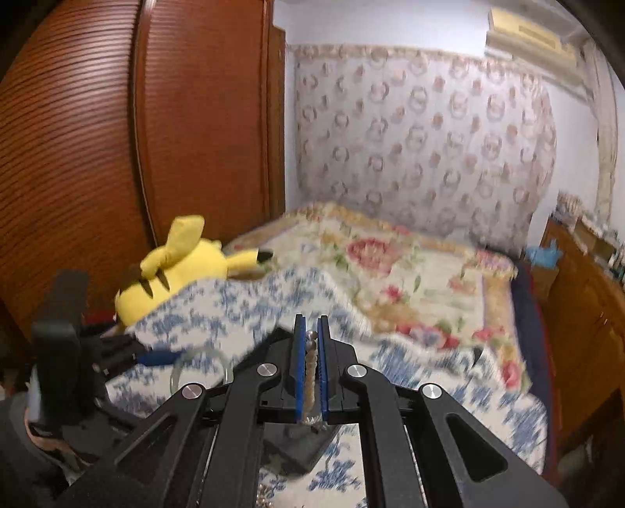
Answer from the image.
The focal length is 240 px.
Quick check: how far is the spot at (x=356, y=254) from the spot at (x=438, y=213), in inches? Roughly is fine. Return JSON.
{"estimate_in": 46}
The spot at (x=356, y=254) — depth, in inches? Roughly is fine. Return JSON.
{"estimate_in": 43}
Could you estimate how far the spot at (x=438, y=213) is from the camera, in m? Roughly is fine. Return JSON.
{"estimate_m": 1.79}
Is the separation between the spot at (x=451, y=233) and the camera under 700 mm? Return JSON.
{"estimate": false}
